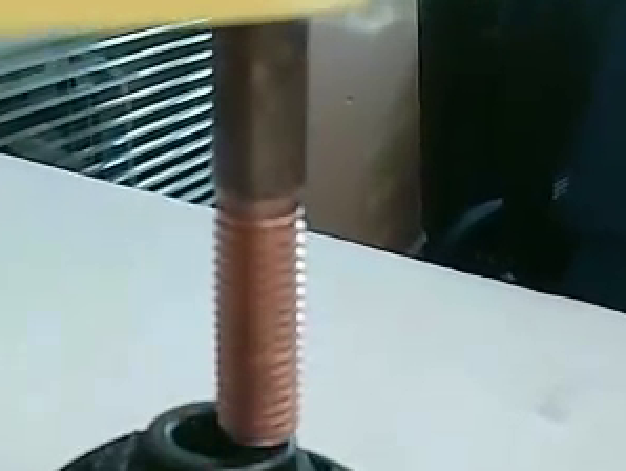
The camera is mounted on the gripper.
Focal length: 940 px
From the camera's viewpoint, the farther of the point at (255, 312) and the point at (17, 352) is the point at (17, 352).
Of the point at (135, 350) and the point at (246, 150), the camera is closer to the point at (246, 150).
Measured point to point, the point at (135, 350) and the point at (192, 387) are 4.2cm apart.
